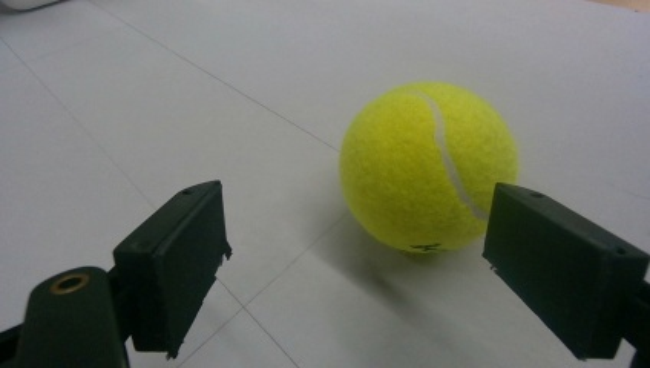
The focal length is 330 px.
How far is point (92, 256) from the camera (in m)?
0.153
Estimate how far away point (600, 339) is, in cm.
6.2
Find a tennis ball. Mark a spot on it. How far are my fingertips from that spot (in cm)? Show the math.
Where the fingertips would meet: at (350, 209), depth ≈ 11.2 cm
Tennis ball: at (430, 149), depth ≈ 10.7 cm
Ahead = object depth - fingertip depth = 10.7 - 11.2 = -0.5 cm
Right of the fingertips ≈ 2.5 cm
Down from the fingertips ≈ -2.0 cm
Straight-line distance = √(ahead² + right² + down²) = √((-0.5)² + 2.5² + (-2.0)²) = 3.2 cm
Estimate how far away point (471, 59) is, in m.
0.250
